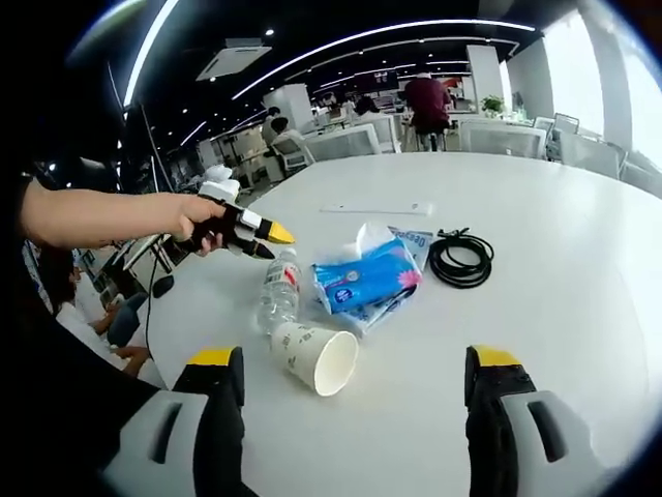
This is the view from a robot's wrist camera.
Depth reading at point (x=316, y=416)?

19.9 centimeters

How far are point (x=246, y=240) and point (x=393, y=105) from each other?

384.1 centimeters

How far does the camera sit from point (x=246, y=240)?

28.5 centimeters

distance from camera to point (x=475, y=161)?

73.2 centimeters

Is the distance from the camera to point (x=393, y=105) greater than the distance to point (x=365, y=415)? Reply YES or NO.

YES

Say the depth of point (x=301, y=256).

46.7 centimeters

